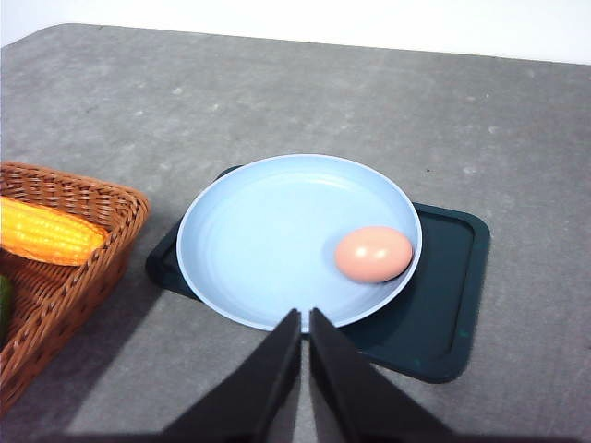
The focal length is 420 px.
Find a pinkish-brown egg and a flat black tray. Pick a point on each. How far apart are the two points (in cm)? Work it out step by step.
Pinkish-brown egg: pixel (374, 253), depth ≈ 30.2 cm
Flat black tray: pixel (443, 304), depth ≈ 31.4 cm
Gap across the image ≈ 6.6 cm
Depth gap = 31.4 - 30.2 = 1.2 cm
Total distance = √(gap across the image² + depth gap²) = √(6.6² + 1.2²) = 6.7 cm
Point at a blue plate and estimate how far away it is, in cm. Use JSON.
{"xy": [267, 240], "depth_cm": 36.5}
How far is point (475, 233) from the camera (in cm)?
35.6
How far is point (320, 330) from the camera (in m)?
0.11
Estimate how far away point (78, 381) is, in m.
0.29
